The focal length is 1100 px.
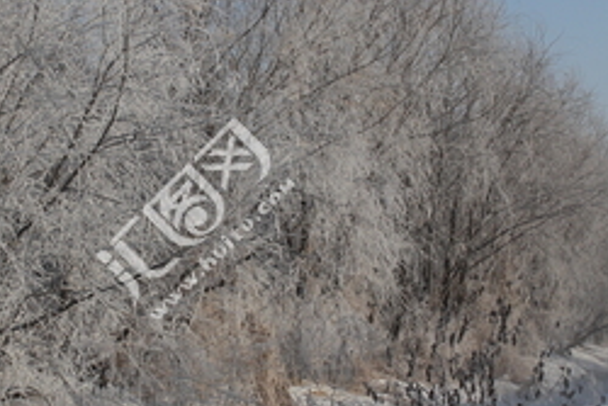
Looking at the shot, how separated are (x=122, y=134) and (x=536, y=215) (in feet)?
48.4

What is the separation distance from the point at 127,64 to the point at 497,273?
51.1 feet

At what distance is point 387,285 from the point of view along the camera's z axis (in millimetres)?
17449

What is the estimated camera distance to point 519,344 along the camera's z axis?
2117 centimetres

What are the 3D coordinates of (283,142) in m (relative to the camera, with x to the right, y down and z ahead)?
(-0.27, -0.77, 14.09)

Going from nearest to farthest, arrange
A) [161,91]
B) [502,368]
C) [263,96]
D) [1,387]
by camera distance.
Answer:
[1,387] → [161,91] → [263,96] → [502,368]

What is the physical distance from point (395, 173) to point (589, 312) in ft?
33.2

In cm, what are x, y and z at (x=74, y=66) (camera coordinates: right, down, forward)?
(-176, -105, 835)

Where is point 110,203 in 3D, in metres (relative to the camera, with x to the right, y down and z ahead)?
(-1.51, 0.00, 8.51)

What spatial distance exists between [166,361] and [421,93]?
11.0 m

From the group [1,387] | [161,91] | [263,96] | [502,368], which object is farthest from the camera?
[502,368]

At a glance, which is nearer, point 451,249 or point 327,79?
point 327,79

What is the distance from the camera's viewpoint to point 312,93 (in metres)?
16.9

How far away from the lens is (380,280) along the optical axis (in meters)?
17.0

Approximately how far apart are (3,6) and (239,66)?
28.0ft

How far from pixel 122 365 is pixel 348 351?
6.67 metres

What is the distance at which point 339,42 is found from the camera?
690 inches

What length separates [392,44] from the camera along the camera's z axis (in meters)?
20.0

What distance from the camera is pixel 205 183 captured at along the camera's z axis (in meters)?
11.0

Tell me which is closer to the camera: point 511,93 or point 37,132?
point 37,132

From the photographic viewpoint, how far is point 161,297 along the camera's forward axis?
32.9 ft

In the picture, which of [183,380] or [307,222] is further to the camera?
[307,222]

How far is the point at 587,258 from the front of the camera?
1022 inches
